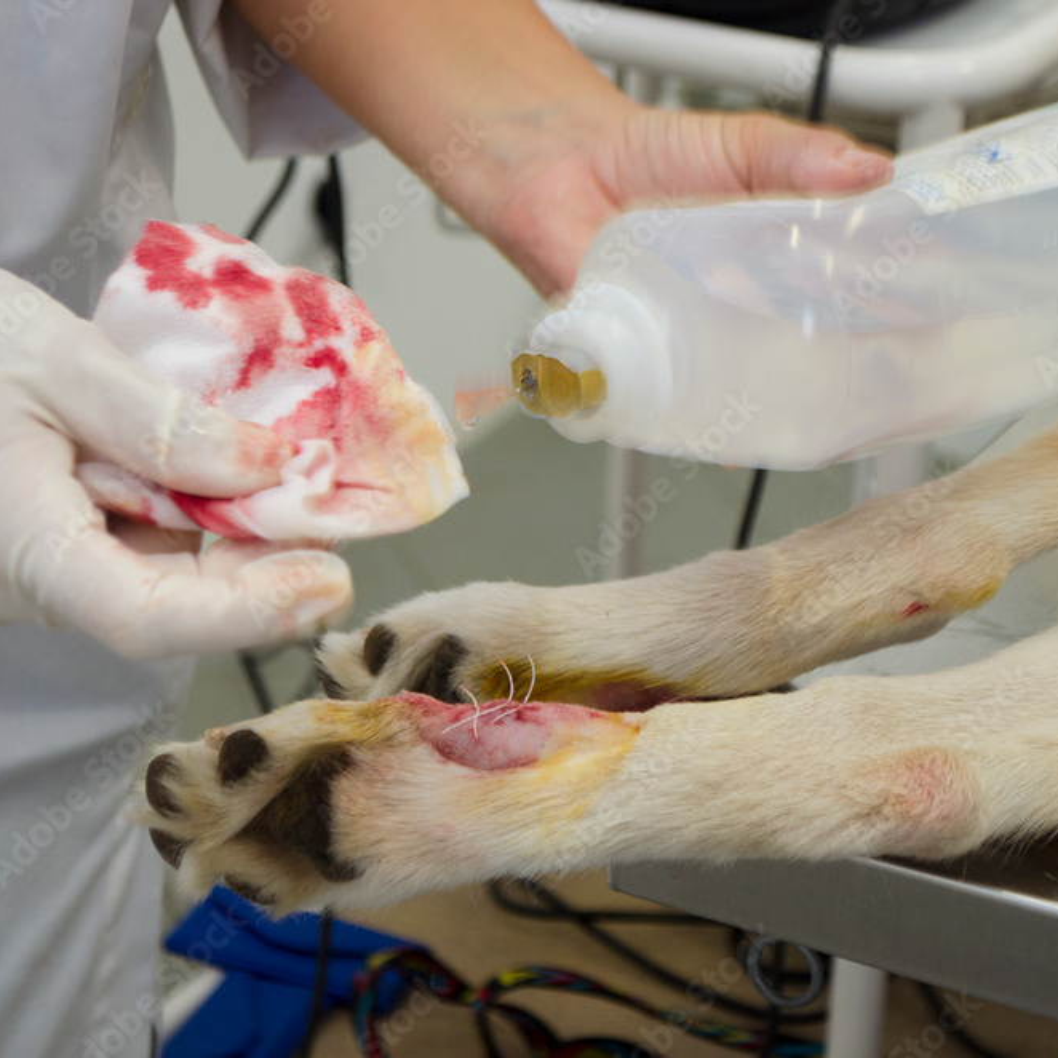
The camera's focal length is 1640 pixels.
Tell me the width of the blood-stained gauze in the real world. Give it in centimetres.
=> about 6.5 cm
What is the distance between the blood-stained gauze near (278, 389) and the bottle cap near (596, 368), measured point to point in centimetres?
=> about 7.4 cm
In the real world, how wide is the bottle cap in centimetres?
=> about 3.7 cm
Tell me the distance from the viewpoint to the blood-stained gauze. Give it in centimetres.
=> about 36.0 cm
